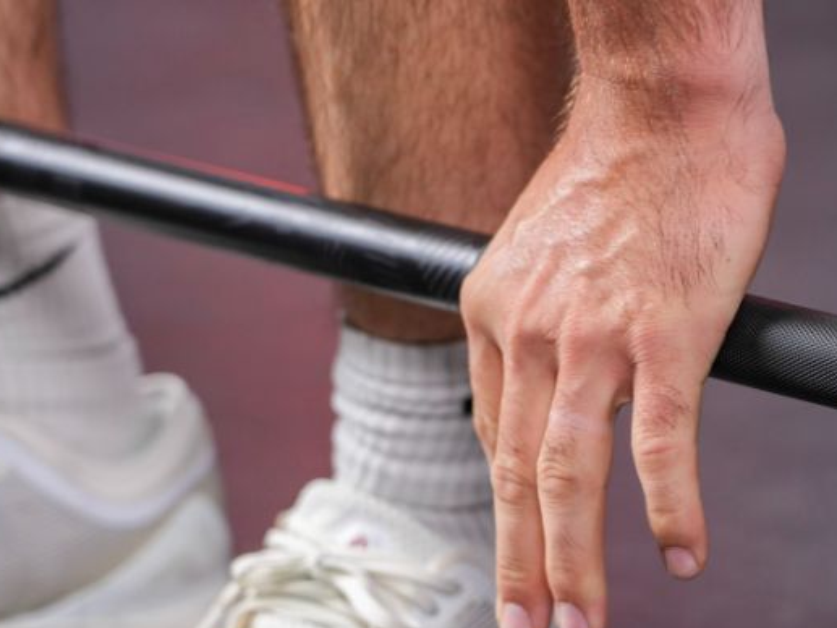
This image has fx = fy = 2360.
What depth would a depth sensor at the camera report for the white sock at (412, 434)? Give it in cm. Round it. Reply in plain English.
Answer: From where the picture was taken, the white sock at (412, 434) is about 87 centimetres away.
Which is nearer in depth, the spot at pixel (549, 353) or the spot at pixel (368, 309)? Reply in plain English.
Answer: Between the spot at pixel (368, 309) and the spot at pixel (549, 353), the nearer to the camera turns out to be the spot at pixel (549, 353).
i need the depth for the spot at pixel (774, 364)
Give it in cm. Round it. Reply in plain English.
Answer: From where the picture was taken, the spot at pixel (774, 364) is about 76 centimetres away.
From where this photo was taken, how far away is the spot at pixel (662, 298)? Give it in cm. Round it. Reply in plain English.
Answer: Along the camera's viewing axis, the spot at pixel (662, 298) is 74 centimetres out.
